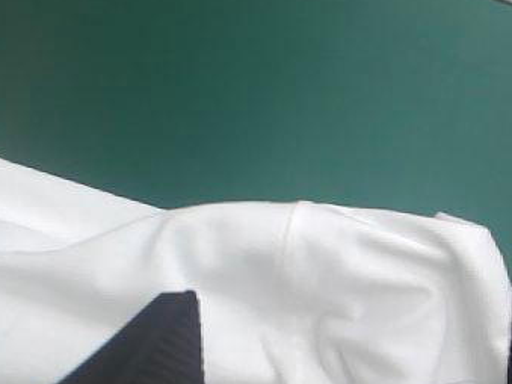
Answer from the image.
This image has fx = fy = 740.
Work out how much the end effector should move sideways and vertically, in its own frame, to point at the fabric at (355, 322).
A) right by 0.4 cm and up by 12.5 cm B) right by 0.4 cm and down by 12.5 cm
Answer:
B)
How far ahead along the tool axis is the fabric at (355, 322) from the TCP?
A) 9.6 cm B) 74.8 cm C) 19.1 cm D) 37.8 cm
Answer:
C)
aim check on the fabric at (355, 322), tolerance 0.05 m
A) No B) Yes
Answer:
A)
